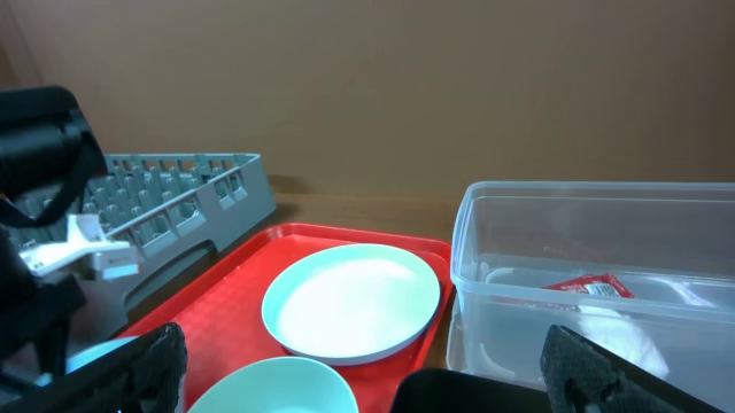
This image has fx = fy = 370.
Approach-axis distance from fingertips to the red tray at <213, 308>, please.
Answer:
~0.262 meters
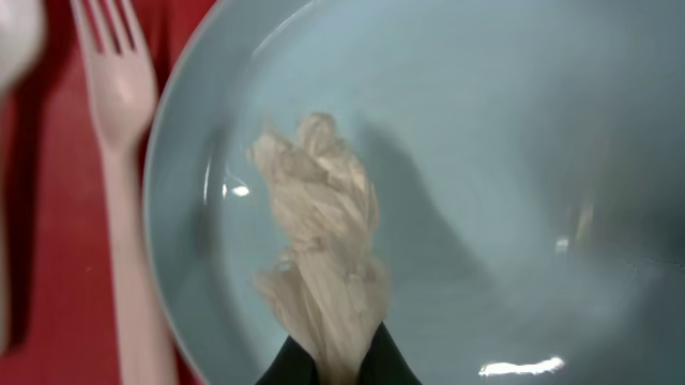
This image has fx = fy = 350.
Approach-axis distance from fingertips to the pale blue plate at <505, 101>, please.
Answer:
~0.033 meters
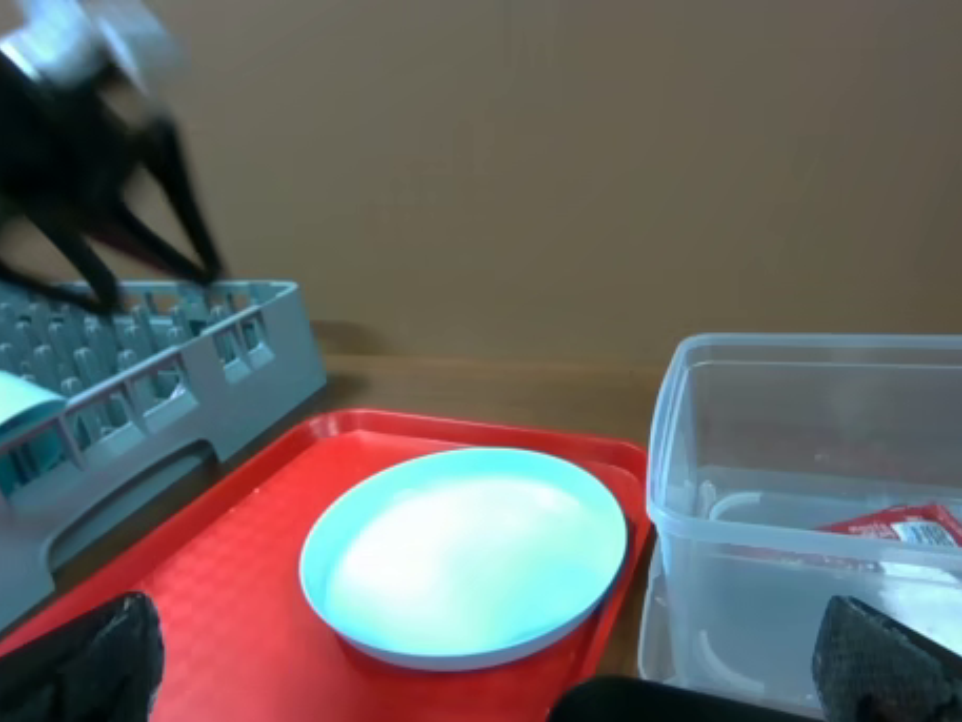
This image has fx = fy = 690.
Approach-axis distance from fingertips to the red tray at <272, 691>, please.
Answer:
~0.162 meters
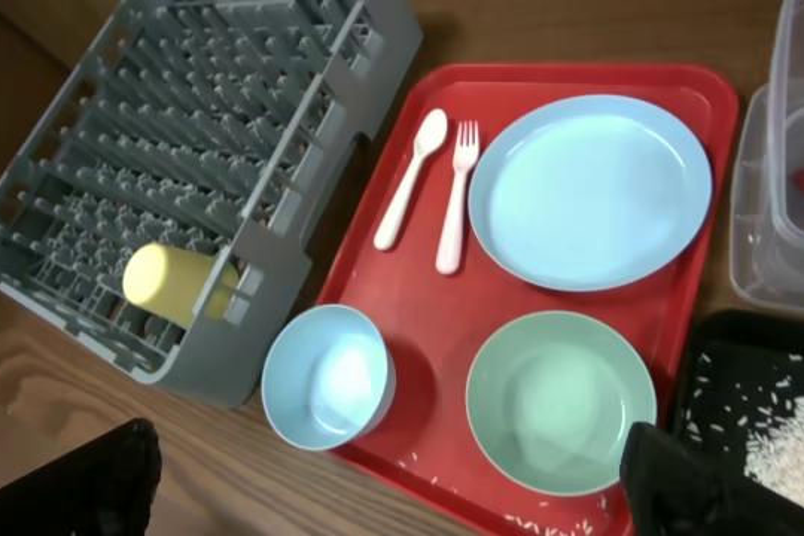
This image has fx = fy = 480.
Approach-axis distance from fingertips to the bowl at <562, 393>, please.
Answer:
~0.214 meters
